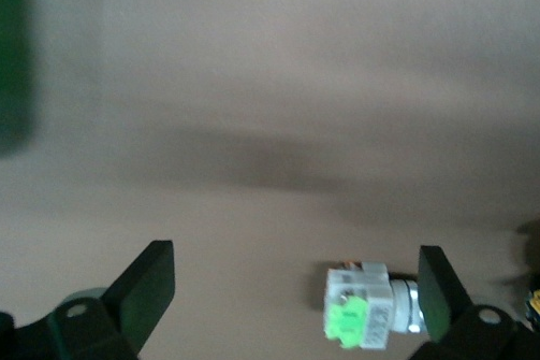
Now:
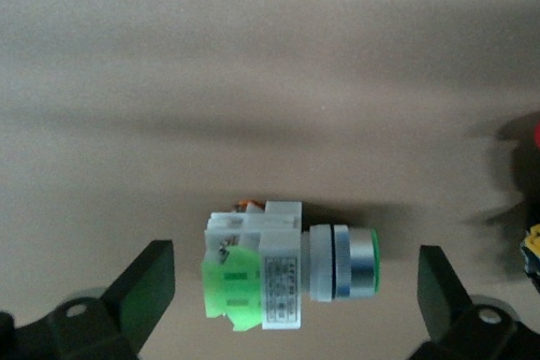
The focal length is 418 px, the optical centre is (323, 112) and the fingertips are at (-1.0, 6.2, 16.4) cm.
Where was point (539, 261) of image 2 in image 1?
[538, 315]
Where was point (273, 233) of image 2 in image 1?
[373, 288]
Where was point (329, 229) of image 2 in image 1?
[404, 284]
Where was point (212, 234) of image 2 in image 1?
[334, 286]
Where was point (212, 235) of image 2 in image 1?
[335, 287]
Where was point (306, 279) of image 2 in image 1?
[393, 318]
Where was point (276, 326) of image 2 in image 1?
[369, 346]
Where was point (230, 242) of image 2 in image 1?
[348, 293]
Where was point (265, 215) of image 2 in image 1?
[364, 273]
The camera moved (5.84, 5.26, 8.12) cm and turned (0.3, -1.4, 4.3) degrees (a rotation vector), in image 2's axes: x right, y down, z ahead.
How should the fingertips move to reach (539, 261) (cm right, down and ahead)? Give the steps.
Match in image 1: (538, 315)
Lens distortion: small
Corrected for the turn = (538, 315) rotated by (-0.3, 1.4, -4.3) degrees = (567, 303)
Parallax in y = 303 - 261 = 42 px
Pixels from centre = 303 - 112 = 191 px
Depth = (focal length × move down - pixels from centre × move ahead) / parallax = (418 × 5.26 - 191 × 8.12) / 42 = (2198.68 - 1550.92) / 42 = 647.76 / 42 = 15.4 cm
Right of the camera = (x - centre x) × depth / focal length = (539 - 323) × 15.4 / 418 = 8.0 cm
Down from the camera = (y - centre y) × depth / focal length = (261 - 112) × 15.4 / 418 = 5.5 cm
From the fingertips = (right, down, depth) - fingertips = (8.0, 5.5, 15.4) - (-1.0, 6.2, 16.4) = (9.0, -0.7, -1.0) cm
Between the fingers? no
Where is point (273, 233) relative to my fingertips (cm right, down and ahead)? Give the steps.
Match in image 1: (373, 288)
Lens distortion: small
Corrected for the turn = (373, 288) rotated by (-0.3, 1.4, -4.3) degrees = (397, 287)
Parallax in x = 397 - 273 = 124 px
Pixels from centre = 397 - 323 = 74 px
Depth = (focal length × move right - pixels from centre × move ahead) / parallax = (418 × 5.84 - 74 × 8.12) / 124 = (2441.12 - 600.88) / 124 = 1840.24 / 124 = 14.8 cm
Right of the camera = (x - centre x) × depth / focal length = (273 - 323) × 14.8 / 418 = -1.8 cm
Down from the camera = (y - centre y) × depth / focal length = (233 - 112) × 14.8 / 418 = 4.3 cm
From the fingertips = (right, down, depth) - fingertips = (-1.8, 4.3, 14.8) - (-1.0, 6.2, 16.4) = (-0.8, -1.9, -1.6) cm
Between the fingers? no
